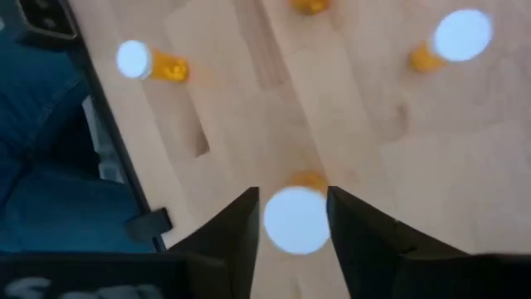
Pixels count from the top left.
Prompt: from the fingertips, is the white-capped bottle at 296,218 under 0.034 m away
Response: No.

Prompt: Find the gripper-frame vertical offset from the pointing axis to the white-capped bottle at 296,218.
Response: Down: 0.047 m.

